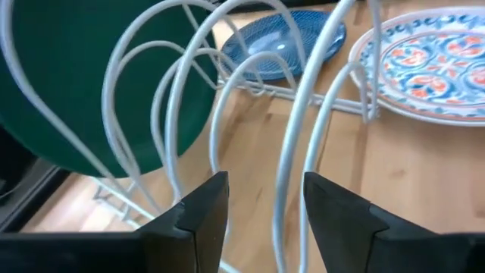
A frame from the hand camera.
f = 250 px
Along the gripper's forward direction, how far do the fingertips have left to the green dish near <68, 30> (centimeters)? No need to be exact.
Around 14 cm.
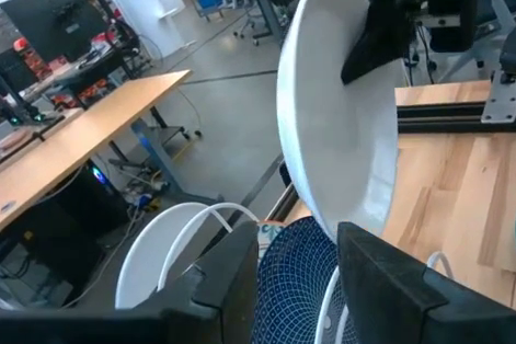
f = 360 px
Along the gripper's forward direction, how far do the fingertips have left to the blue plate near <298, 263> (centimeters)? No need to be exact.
Around 20 cm.
